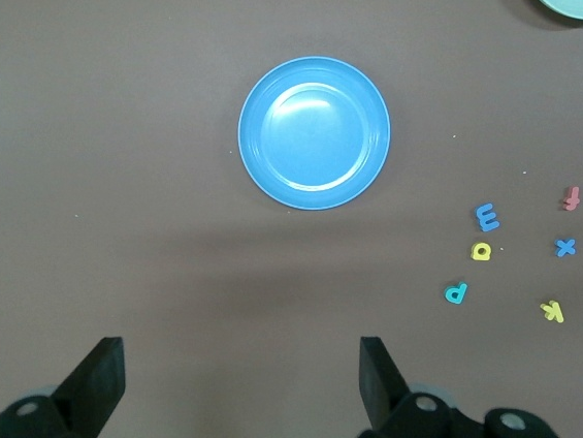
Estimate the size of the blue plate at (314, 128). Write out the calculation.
Physical span ≈ 19.7 cm
Edges: (314, 57), (314, 209)
Apparent span = 209 - 57 = 152 px
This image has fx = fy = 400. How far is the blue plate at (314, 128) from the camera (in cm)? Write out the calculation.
Depth = focal length * physical span / apparent span = 400 * 19.7 / 152 = 51.8 cm
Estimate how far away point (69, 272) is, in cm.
57.9
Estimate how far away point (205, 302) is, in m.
0.582
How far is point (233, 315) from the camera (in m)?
0.584
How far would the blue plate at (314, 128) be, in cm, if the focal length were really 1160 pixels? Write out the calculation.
Depth = focal length * physical span / apparent span = 1160 * 19.7 / 152 = 150.3 cm
